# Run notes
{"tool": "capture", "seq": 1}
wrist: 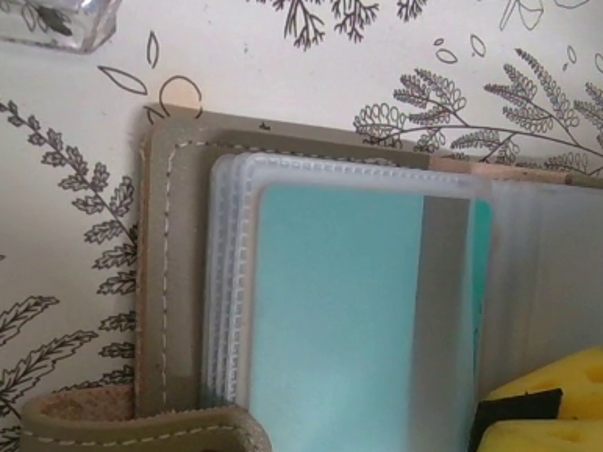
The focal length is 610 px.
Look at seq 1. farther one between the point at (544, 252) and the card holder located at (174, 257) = The point at (544, 252)
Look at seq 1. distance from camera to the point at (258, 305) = 92 millimeters
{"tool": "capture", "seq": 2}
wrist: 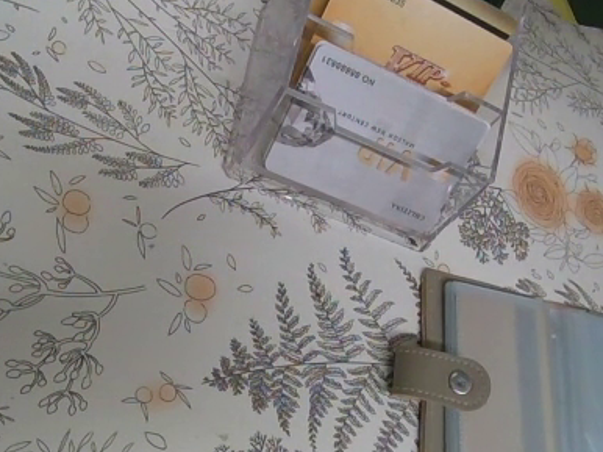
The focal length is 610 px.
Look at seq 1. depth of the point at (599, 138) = 166 millimeters
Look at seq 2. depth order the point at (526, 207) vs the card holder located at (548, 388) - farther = The point at (526, 207)
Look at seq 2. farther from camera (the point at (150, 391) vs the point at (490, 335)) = The point at (490, 335)
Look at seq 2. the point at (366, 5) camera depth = 261 millimeters
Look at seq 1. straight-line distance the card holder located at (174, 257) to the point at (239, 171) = 17 millimeters
